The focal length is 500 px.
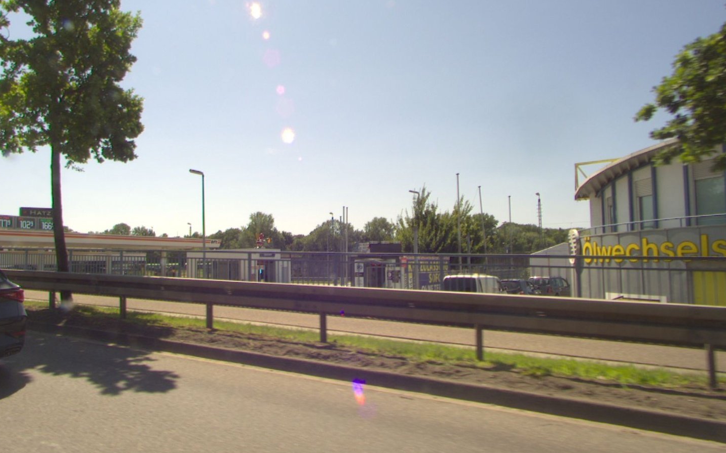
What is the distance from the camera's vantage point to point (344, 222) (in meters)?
25.2

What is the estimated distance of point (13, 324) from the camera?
4565mm

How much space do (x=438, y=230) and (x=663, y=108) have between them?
23.2 metres

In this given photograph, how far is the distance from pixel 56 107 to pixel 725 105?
32.0 ft

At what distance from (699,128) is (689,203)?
46.3 feet

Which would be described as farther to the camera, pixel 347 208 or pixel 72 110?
pixel 347 208

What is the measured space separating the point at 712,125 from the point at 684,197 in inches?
534

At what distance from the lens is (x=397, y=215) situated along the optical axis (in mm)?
30552

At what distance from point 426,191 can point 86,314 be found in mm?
23426

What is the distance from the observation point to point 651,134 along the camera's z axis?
5516 mm

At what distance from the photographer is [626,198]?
66.6 ft

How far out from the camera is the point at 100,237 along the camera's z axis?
137 feet

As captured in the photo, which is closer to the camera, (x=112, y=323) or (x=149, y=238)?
(x=112, y=323)

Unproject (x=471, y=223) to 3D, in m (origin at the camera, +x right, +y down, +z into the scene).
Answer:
(7.27, -0.15, 34.38)

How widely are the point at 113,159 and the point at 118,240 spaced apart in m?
37.6

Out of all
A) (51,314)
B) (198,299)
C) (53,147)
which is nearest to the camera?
(198,299)

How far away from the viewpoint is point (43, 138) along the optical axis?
1012cm

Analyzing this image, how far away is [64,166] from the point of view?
9.43m

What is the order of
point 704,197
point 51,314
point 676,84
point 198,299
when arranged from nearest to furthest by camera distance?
point 676,84
point 198,299
point 51,314
point 704,197

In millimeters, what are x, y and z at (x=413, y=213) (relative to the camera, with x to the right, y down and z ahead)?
(2942, -717, 30191)

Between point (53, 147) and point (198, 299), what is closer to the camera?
point (198, 299)

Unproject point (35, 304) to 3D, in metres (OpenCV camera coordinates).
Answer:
(-3.48, 0.79, 4.94)

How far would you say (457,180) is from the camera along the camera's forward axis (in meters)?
25.3
